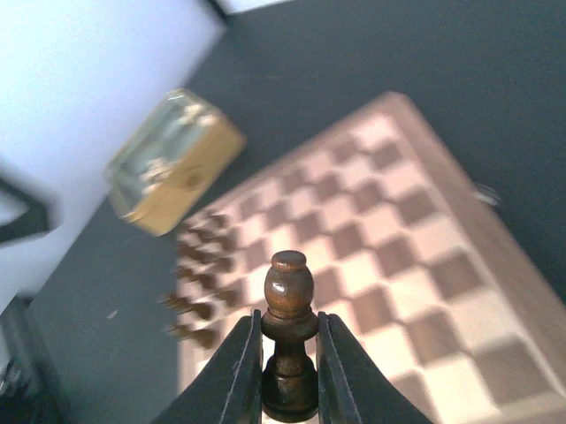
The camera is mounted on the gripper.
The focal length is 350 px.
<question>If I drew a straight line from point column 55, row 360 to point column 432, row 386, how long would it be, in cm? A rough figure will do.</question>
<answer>roughly 50 centimeters</answer>
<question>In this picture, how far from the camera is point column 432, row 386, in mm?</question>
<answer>201 millimeters.</answer>
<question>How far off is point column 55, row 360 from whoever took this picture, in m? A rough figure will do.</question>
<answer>It's about 0.48 meters away.</answer>
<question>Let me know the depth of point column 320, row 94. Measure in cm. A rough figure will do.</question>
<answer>Roughly 44 centimeters from the viewpoint.</answer>
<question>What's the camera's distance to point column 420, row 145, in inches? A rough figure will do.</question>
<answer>Point column 420, row 145 sits about 11 inches away.</answer>
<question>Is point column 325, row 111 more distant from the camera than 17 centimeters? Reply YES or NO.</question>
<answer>YES</answer>
